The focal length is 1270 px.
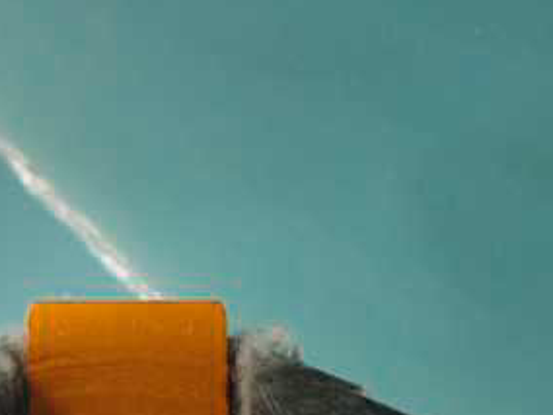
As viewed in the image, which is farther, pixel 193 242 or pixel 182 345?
pixel 193 242

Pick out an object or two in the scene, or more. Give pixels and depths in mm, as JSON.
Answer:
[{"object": "teal counter", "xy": [460, 71], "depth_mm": 328}, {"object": "block", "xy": [131, 398], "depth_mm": 138}]

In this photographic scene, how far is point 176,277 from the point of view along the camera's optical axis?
332 mm

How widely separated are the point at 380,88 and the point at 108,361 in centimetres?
20.2

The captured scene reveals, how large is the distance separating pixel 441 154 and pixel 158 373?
195mm

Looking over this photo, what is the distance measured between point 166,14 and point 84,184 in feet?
0.164

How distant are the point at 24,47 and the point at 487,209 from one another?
5.17 inches

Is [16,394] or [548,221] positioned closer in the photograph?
[16,394]

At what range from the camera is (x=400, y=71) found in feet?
1.084

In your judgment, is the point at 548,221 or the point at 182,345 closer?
the point at 182,345

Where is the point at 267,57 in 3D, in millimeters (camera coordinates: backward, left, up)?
(-337, 3, 39)

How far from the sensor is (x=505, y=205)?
32.0 centimetres

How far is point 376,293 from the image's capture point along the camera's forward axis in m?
0.320

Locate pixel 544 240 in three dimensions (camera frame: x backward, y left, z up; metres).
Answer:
(-0.317, -0.065, -0.008)

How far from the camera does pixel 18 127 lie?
34.2 centimetres

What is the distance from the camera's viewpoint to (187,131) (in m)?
0.336

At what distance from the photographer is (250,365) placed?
142 mm

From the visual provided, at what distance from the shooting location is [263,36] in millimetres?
338
